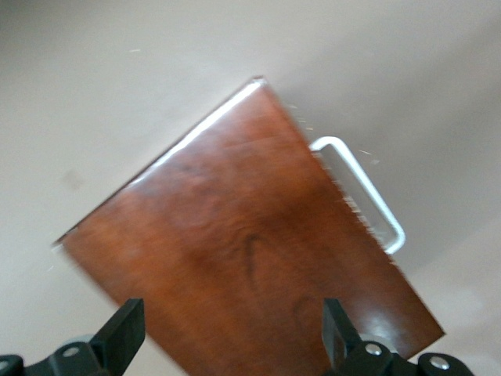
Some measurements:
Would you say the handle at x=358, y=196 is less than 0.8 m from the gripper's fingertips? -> yes
